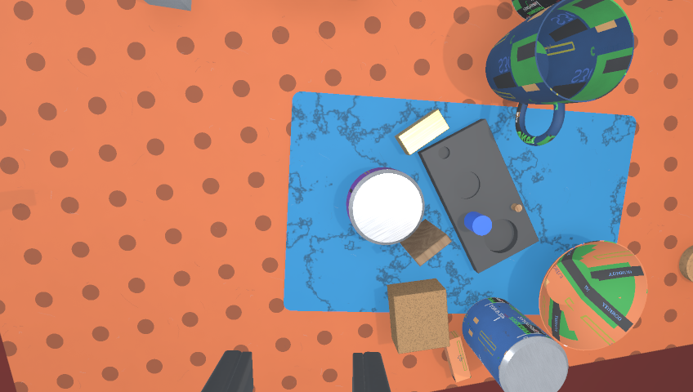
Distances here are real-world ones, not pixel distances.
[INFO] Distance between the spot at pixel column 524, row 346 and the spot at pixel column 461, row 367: 12 cm
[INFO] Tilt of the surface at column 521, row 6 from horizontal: 90°
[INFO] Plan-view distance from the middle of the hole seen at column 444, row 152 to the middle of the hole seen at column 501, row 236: 12 cm
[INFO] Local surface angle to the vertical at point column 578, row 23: 3°
